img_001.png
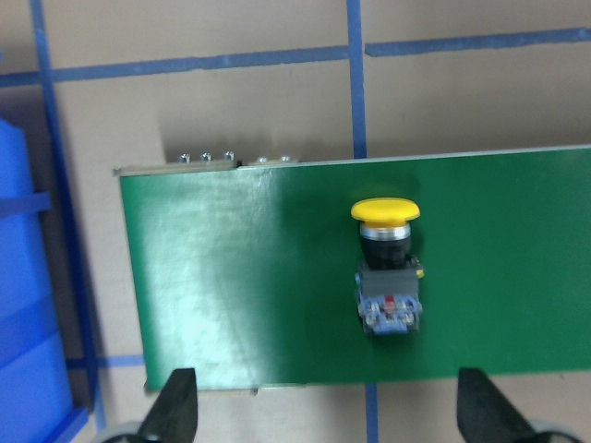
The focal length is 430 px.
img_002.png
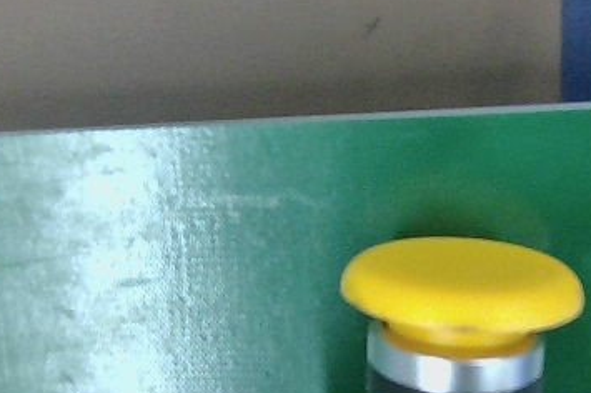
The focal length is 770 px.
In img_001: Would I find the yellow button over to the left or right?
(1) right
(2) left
1
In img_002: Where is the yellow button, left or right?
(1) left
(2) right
2
